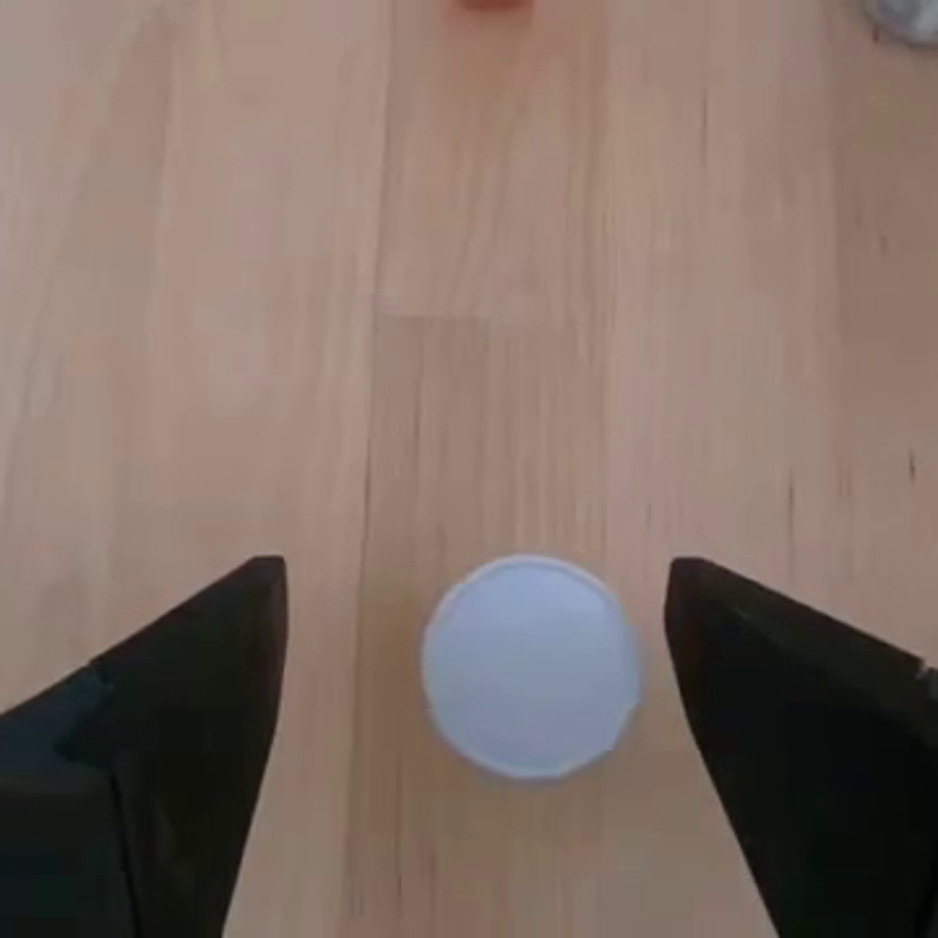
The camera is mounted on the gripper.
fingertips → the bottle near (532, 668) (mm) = 13
